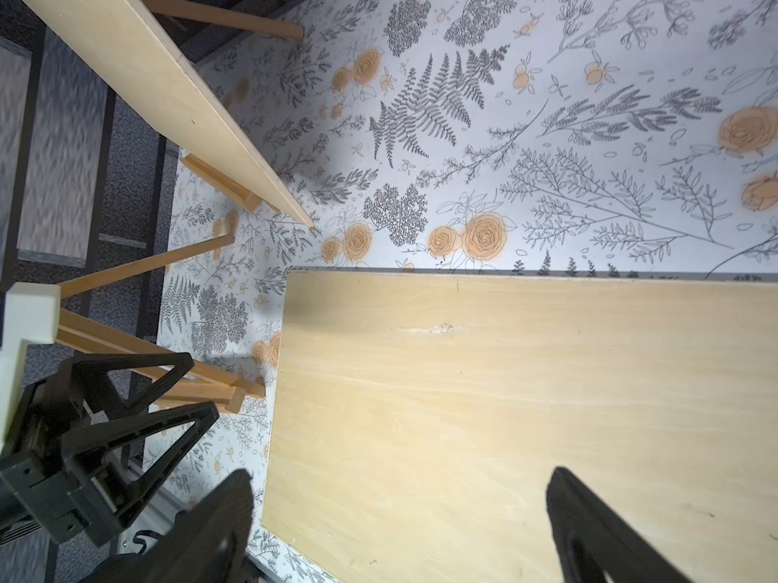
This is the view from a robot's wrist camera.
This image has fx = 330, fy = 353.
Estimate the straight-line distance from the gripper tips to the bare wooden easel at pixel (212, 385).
around 38.6 cm
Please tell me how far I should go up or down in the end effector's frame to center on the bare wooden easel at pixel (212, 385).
down by 18.1 cm
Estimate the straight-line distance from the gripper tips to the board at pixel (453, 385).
around 20.2 cm
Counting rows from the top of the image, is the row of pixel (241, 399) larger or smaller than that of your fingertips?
smaller
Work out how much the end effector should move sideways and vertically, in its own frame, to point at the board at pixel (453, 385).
right by 4.7 cm, then down by 10.5 cm
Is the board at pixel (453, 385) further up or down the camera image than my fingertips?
up
